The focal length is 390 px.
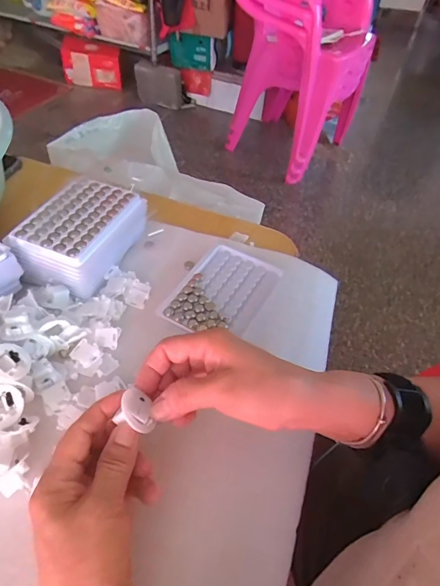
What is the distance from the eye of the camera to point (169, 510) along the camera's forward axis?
29.6cm

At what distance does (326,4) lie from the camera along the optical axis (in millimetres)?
1873

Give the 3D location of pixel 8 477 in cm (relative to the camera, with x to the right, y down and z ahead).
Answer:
(-15.1, 13.1, 27.9)

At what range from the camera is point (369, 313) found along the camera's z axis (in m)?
1.367

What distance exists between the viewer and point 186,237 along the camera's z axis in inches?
19.49

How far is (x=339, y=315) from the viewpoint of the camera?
1384 millimetres

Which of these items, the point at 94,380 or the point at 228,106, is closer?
the point at 94,380

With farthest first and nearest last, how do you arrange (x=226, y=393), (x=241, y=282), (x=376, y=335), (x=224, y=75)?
(x=224, y=75), (x=376, y=335), (x=241, y=282), (x=226, y=393)

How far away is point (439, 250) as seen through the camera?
1603 mm

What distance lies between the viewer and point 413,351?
131.6cm

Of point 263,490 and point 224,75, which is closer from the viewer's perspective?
point 263,490

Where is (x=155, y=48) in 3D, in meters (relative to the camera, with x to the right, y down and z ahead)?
(-0.374, -1.429, 2.289)

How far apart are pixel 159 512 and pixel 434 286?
1508mm

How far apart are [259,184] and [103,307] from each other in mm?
1556

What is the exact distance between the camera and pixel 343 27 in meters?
1.784

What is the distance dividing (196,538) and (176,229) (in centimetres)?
33.8

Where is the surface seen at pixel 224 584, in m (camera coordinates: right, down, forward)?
(0.003, 0.208, 0.279)

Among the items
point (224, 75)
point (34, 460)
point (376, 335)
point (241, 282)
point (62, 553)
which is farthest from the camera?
point (224, 75)

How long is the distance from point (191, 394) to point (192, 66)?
2.581 m

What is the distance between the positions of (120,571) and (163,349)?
13.8 cm

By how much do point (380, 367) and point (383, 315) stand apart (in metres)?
0.223

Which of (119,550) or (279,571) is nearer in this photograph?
(119,550)

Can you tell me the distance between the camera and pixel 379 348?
128.9cm
